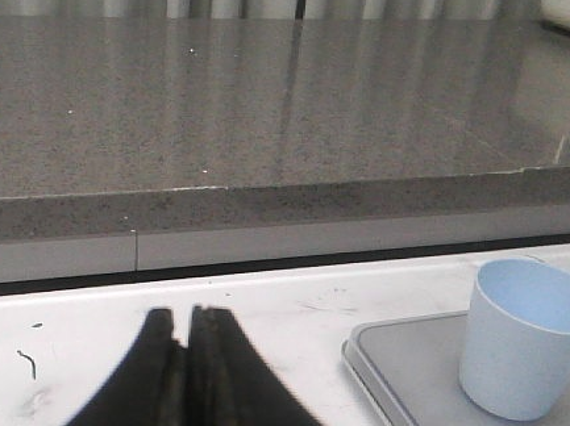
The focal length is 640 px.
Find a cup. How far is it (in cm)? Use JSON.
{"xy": [500, 371], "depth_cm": 39.4}
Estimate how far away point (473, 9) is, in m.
1.240
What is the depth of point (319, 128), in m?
0.685
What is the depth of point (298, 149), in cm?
63.3
